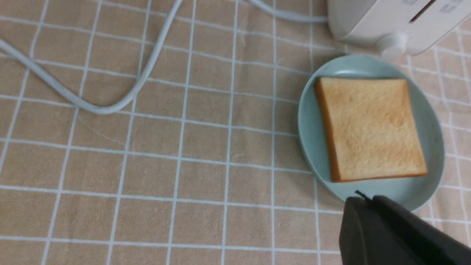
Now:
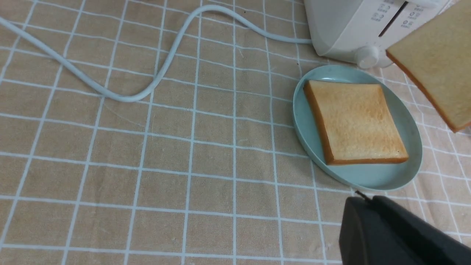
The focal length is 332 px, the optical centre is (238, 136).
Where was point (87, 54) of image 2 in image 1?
[57, 52]
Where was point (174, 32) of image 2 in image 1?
[163, 14]
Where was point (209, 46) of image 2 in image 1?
[205, 33]
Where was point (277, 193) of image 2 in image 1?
[273, 218]
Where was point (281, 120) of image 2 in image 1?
[284, 128]
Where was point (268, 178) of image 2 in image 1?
[263, 201]
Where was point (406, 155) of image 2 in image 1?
[425, 170]
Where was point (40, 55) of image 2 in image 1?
[2, 56]
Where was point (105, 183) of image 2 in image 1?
[79, 214]
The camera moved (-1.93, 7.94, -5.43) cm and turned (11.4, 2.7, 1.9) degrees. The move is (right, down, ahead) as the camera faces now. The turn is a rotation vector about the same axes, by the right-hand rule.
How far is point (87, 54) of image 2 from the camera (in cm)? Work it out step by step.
In image 1: (57, 52)
Lens distortion: small
With the camera's turn undone = (57, 52) rotated by (-11.4, -2.7, -1.9) degrees = (40, 125)
Parallax in y = 125 - 54 = 71 px
Pixels from centre = 125 - 136 = -11 px
Depth = (focal length × move down - pixels from centre × move ahead) / parallax = (332 × 7.94 - (-11) × (-5.43)) / 71 = (2636.08 - 59.73) / 71 = 2576.35 / 71 = 36.3 cm
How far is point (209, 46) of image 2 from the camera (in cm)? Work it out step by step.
In image 1: (205, 33)
Lens distortion: small
With the camera's turn undone = (205, 33) rotated by (-11.4, -2.7, -1.9) degrees = (188, 103)
Parallax in y = 103 - 46 = 57 px
Pixels from centre = 103 - 136 = -33 px
Depth = (focal length × move down - pixels from centre × move ahead) / parallax = (332 × 7.94 - (-33) × (-5.43)) / 57 = (2636.08 - 179.19) / 57 = 2456.89 / 57 = 43.1 cm
